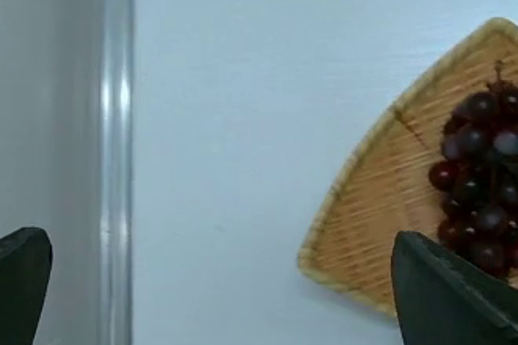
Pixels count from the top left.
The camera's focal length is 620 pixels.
If a printed copy of the photo were rotated by 180 degrees twice, where would the bowl at [377, 218] be, right or left?
Right
If a vertical line through the gripper splits the frame and I delete the piece lacking the metal rail at [118, 184], is it the right or left piece that gets deleted?
Right
Nudging the bowl at [377, 218] so it sits further from the image's vertical centre line means moving it which way, right or left?
Right
